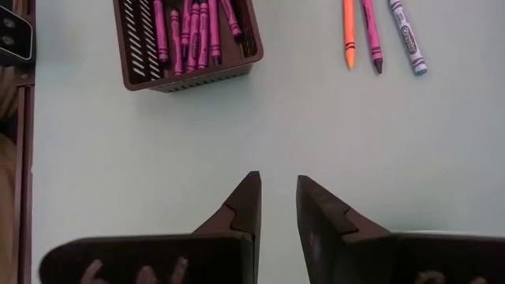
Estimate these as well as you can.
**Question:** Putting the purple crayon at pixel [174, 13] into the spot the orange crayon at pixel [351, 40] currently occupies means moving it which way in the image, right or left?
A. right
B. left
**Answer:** A.

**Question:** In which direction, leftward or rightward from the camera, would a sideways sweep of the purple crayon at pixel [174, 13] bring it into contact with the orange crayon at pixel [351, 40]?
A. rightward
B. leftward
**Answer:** A.

